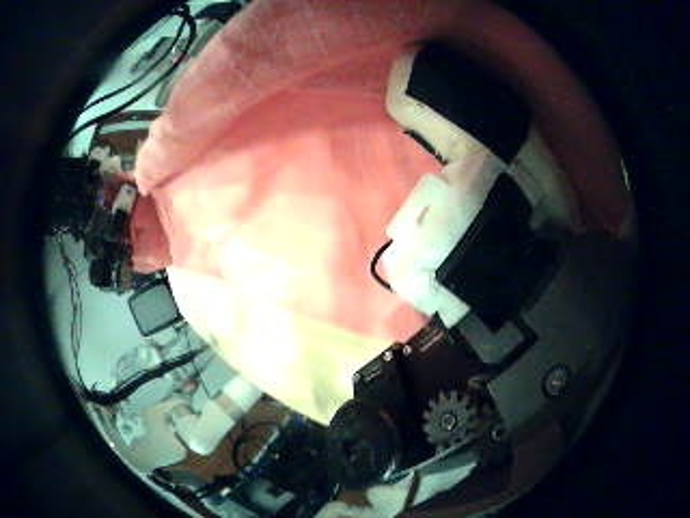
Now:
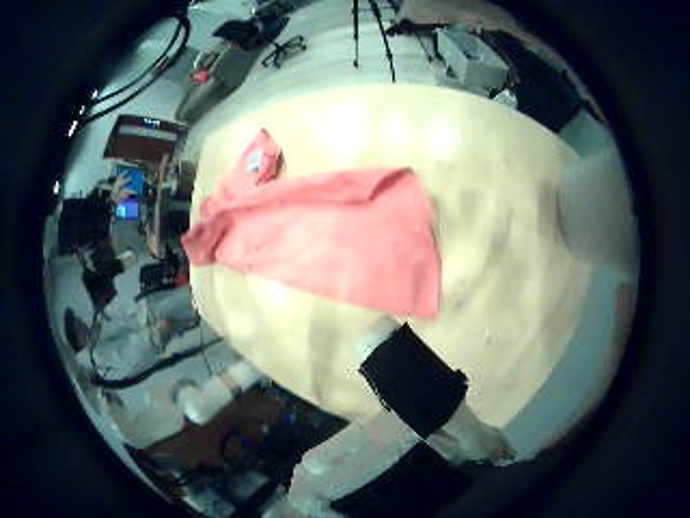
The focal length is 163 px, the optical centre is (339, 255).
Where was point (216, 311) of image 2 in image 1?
[201, 317]
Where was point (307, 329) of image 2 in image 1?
[319, 370]
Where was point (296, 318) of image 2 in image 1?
[301, 355]
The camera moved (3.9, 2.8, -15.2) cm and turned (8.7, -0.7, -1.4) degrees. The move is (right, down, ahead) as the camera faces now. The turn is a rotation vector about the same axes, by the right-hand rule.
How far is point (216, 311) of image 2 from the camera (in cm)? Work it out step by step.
Same point in image 1: (201, 317)
Lens distortion: too large to triangulate
Estimated depth ≈ 47.6 cm
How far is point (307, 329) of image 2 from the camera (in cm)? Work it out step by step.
Same point in image 1: (319, 370)
Lens distortion: too large to triangulate
Estimated depth ≈ 31.7 cm
